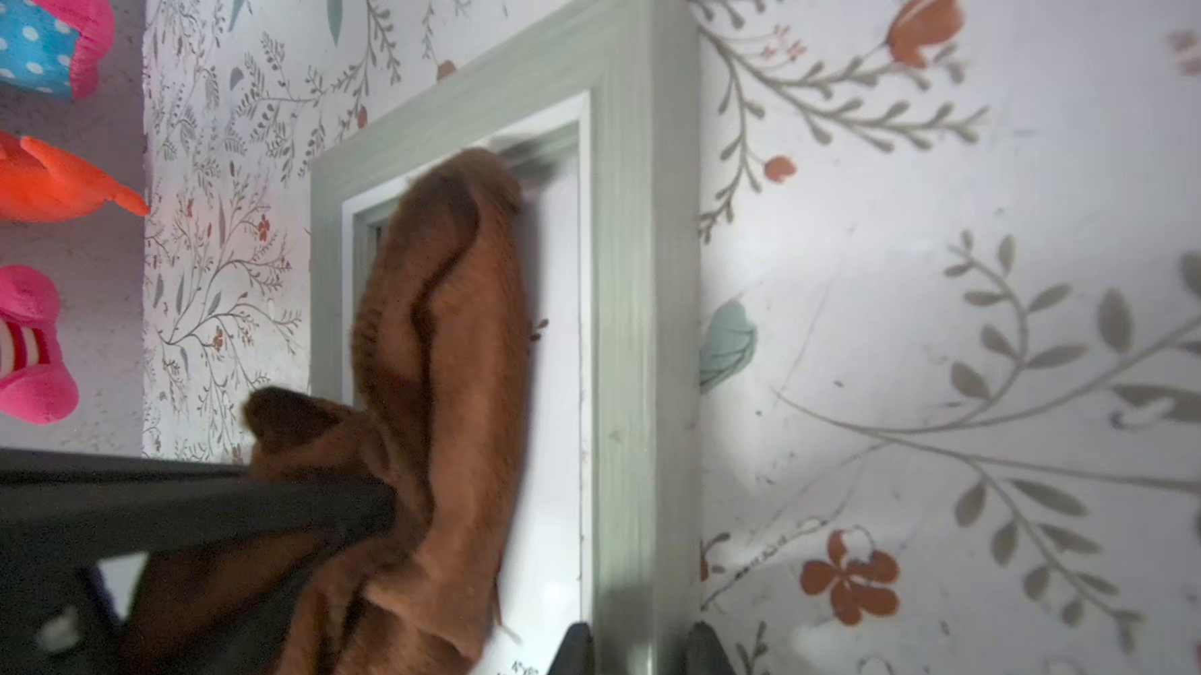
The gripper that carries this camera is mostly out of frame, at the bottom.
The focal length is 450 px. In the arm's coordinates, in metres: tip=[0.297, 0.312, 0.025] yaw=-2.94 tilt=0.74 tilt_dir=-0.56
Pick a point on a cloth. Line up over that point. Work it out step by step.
Cloth: at (384, 644)
Where the gripper would land: (642, 655)
Gap right in the image ≈ -0.067 m
Gap up in the image ≈ -0.008 m, after correcting for the viewing angle (in raw pixels, the point is above the landing spot)
Image right, in the arm's axes = (cos(yaw), sin(yaw)) = (cos(-2.94), sin(-2.94)) = (-0.980, -0.200)
Image up, in the arm's axes = (-sin(yaw), cos(yaw)) = (0.200, -0.980)
Move = gap right × image right + gap up × image up = -0.067 × (-0.980, -0.200) + (-0.008) × (0.200, -0.980) = (0.064, 0.021) m
New position = tip + move = (0.297, 0.312) + (0.064, 0.021) = (0.361, 0.333) m
Distance to move = √(0.064² + 0.021²) = 0.067 m
Lined up to begin with (within 0.02 m)? 0.067 ≥ 0.02, so no
